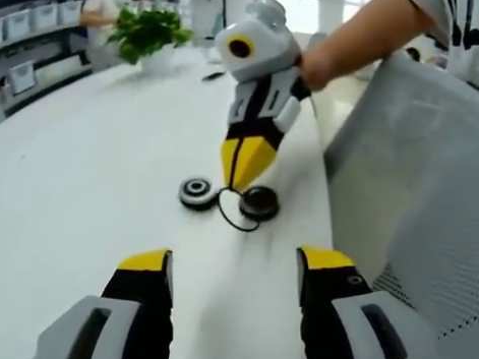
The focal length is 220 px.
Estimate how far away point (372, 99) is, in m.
0.256
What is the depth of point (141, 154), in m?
0.328
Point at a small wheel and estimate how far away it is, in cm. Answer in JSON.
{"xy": [198, 197], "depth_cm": 22.3}
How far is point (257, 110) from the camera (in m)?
0.224
